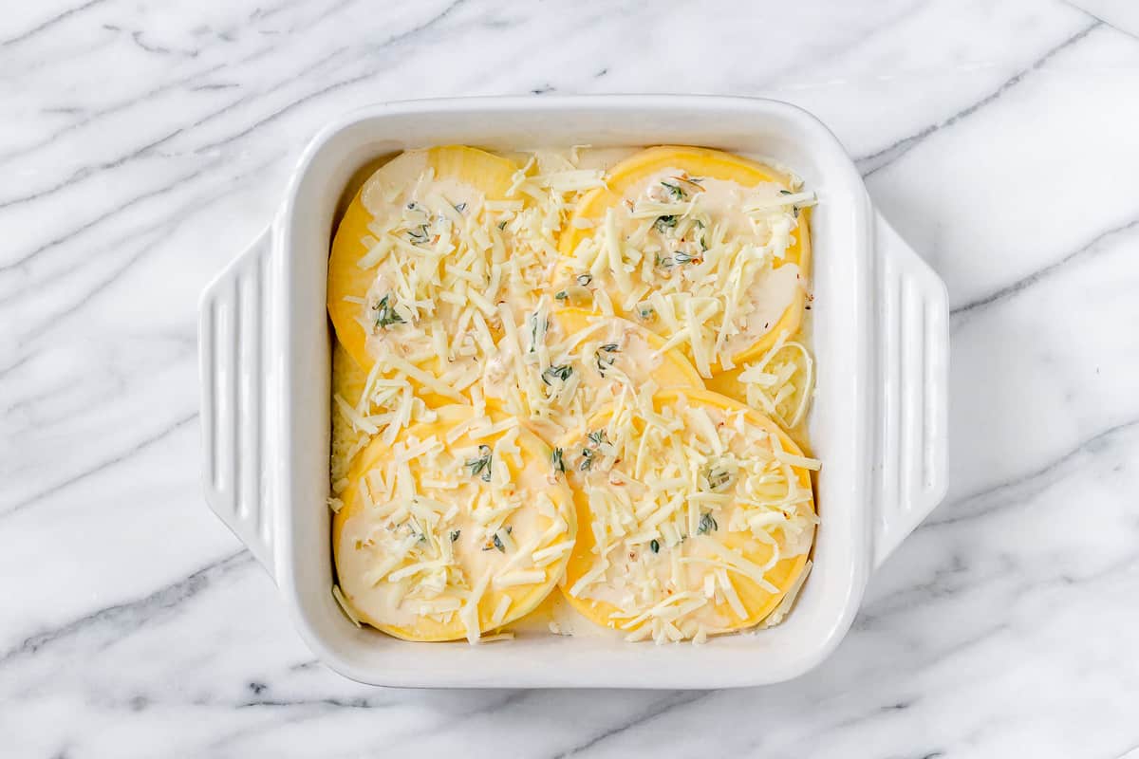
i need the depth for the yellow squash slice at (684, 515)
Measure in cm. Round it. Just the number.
58
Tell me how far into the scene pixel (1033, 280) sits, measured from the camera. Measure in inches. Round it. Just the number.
25
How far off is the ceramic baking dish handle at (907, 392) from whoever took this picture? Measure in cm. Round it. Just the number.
56
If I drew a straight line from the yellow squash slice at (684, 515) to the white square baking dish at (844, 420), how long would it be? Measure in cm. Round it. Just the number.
7
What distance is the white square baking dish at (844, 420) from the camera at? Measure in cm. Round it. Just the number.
58
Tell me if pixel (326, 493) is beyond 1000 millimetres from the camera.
No.
